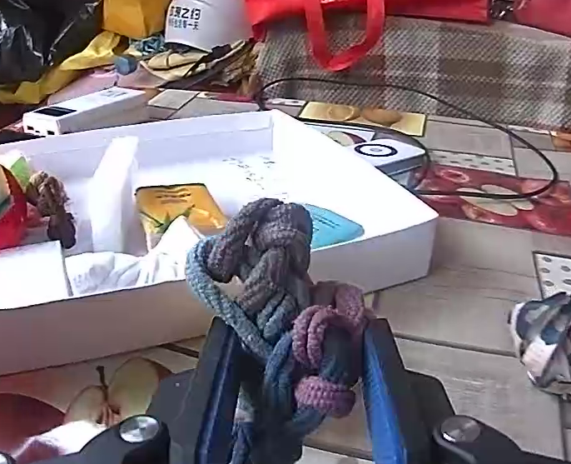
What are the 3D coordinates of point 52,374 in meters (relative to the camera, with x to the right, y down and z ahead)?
(-0.113, 0.070, 0.225)

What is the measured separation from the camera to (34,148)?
403mm

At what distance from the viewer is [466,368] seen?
0.786ft

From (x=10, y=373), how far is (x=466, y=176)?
412mm

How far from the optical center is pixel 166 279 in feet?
0.815

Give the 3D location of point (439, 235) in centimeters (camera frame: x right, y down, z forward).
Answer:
(11.2, 0.3, 36.2)

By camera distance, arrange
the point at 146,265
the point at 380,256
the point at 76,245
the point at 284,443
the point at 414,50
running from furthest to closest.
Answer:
the point at 414,50 → the point at 76,245 → the point at 380,256 → the point at 146,265 → the point at 284,443

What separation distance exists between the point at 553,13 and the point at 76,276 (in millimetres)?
714

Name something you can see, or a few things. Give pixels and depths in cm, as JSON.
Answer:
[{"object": "tray", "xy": [173, 311], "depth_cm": 24.0}]

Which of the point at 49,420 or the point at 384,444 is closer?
the point at 384,444

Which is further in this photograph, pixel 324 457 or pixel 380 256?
pixel 380 256

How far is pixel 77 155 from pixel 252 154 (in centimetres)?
16.4

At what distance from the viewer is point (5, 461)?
67mm

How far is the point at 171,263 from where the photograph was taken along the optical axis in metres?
0.257

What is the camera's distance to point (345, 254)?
0.880ft

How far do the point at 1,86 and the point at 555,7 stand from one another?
1.188 metres

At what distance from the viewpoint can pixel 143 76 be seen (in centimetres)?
90.1

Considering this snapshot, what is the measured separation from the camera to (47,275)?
261 millimetres
